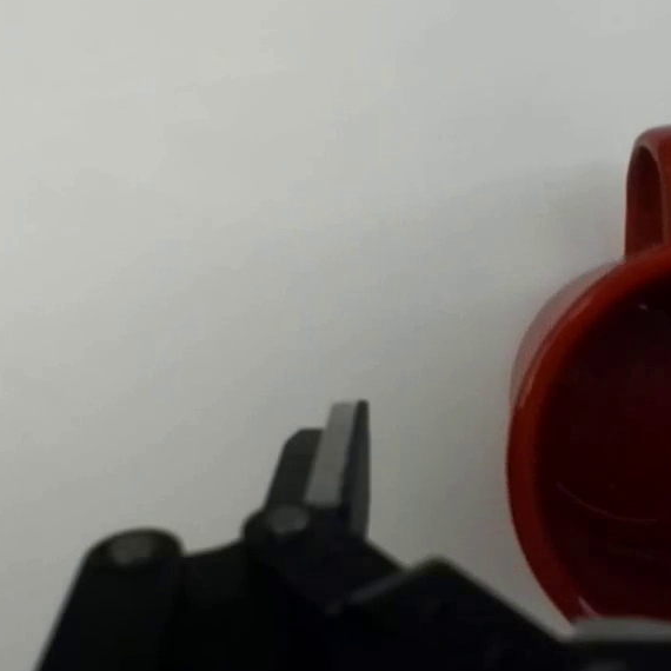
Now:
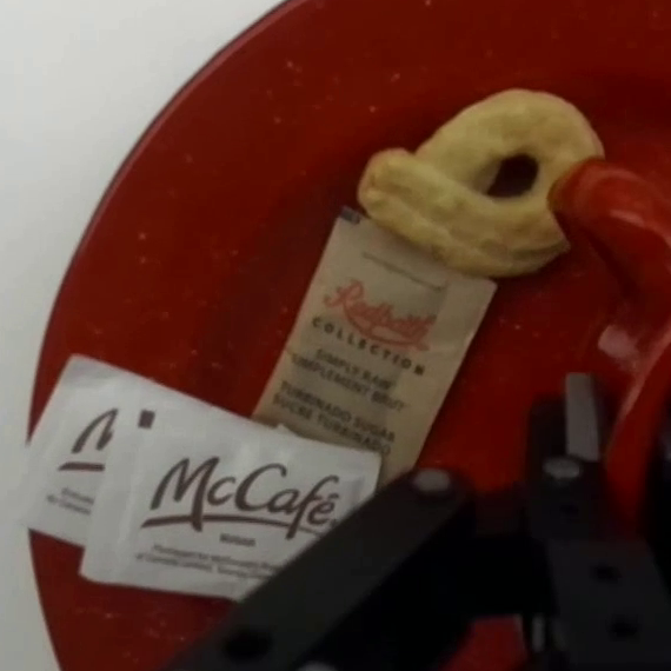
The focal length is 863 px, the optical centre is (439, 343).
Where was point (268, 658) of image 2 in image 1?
on the gripper
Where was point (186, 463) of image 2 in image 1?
out of view
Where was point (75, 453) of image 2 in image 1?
out of view
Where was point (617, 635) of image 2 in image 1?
on the gripper
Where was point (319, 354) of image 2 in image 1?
out of view
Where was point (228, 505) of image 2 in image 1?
out of view
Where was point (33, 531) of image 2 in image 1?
out of view
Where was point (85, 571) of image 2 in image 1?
out of view
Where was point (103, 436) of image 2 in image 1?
out of view
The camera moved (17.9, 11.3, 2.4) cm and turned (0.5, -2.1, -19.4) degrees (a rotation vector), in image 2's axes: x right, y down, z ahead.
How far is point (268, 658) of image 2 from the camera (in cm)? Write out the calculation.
Same point in image 1: it moves with the camera, so can't triangulate
Depth ≈ 9.1 cm
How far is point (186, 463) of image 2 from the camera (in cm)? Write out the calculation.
Same point in image 1: out of view, so can't triangulate
Depth ≈ 21.2 cm
